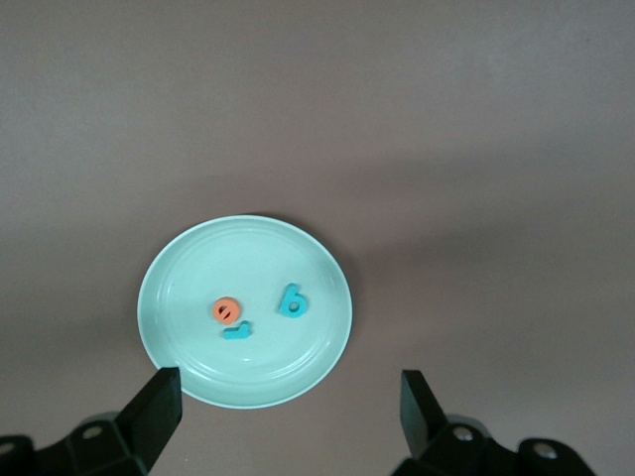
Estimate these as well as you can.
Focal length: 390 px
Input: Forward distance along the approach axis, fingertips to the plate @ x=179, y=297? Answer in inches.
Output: Roughly 8.1 inches.
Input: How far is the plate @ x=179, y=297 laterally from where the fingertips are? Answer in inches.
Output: 4.8 inches to the left.
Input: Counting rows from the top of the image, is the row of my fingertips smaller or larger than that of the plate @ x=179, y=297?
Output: Larger.
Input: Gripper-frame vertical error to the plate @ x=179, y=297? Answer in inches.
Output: 0.8 inches down.
